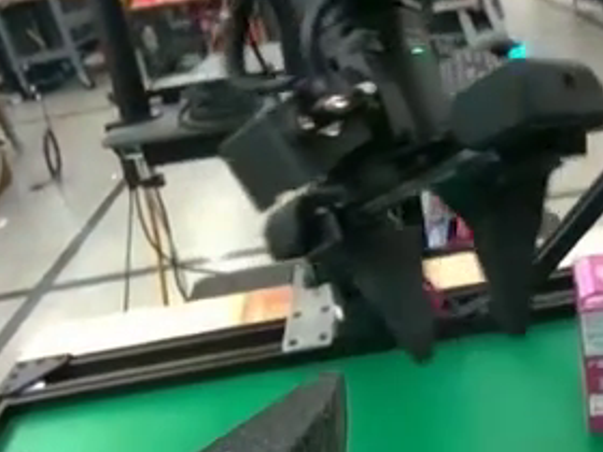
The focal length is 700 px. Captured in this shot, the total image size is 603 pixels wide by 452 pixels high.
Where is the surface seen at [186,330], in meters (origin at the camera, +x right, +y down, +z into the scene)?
(-0.122, 0.116, 0.791)

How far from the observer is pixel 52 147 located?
16.279 ft

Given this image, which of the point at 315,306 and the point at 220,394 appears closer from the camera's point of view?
the point at 220,394

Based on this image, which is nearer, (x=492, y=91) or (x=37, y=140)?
(x=492, y=91)

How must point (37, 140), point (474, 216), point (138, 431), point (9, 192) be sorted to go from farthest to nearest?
point (37, 140) → point (9, 192) → point (138, 431) → point (474, 216)

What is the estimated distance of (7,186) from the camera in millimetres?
4550

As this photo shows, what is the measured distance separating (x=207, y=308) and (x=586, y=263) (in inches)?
18.17

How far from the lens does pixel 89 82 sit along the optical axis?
19.944ft

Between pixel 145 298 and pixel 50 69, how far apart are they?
3751 millimetres

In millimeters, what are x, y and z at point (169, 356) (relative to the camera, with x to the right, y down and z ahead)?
(-134, 137, 753)

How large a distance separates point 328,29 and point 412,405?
380 millimetres

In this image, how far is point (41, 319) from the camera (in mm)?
2869

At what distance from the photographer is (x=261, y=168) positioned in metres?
0.282

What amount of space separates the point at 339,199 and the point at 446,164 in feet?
0.240

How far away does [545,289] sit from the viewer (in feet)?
2.232

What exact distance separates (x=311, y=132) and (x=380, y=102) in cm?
3.9

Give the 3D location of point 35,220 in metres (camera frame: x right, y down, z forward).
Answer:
(-1.339, -0.016, 3.890)

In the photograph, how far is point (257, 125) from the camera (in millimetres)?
274

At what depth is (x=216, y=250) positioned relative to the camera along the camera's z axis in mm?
3026

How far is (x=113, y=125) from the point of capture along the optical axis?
1154 millimetres

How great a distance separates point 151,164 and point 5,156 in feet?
12.294

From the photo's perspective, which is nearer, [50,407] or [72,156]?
[50,407]

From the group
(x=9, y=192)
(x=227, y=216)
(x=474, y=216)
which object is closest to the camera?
(x=474, y=216)
